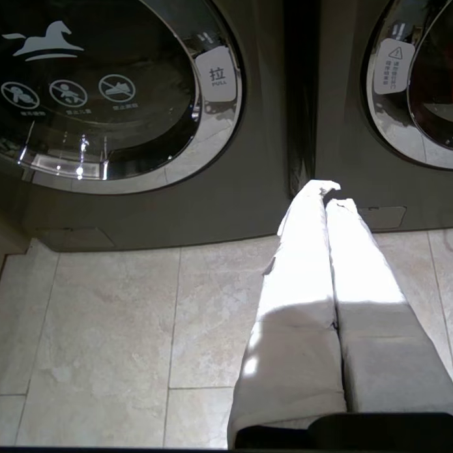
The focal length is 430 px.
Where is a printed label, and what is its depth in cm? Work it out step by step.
Position in the image: (396, 51)
Opposite edges: (375, 63), (408, 71)
Apparent span = √((408 - 375)² + (71 - 63)²) = 34 px
Real span ≈ 5.4 cm
Distance from the camera = focal length × real span / apparent span = 430 × 5.4 / 34 = 68.3 cm
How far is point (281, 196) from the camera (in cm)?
101.6
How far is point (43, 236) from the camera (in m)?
1.076
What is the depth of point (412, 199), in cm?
101.8
